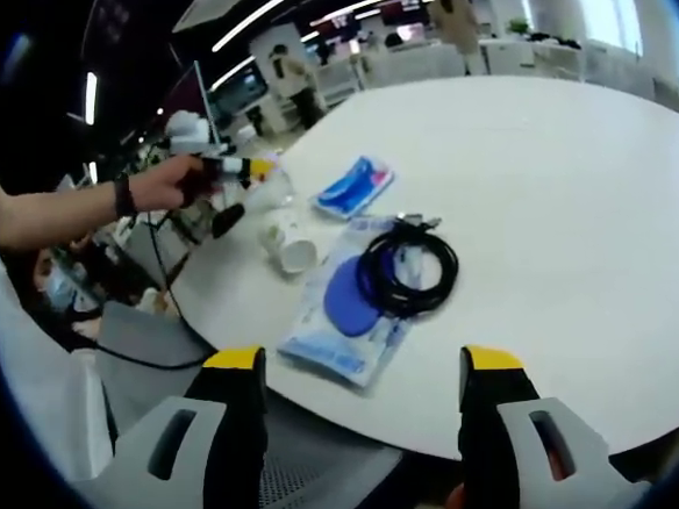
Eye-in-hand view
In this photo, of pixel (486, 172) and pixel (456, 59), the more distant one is pixel (456, 59).
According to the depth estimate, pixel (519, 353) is 16 centimeters from the camera.
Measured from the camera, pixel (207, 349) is 33 centimeters away.
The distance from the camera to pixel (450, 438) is 14 centimeters.
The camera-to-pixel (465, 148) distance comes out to 39 centimeters.
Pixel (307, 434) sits 19 centimeters from the camera.
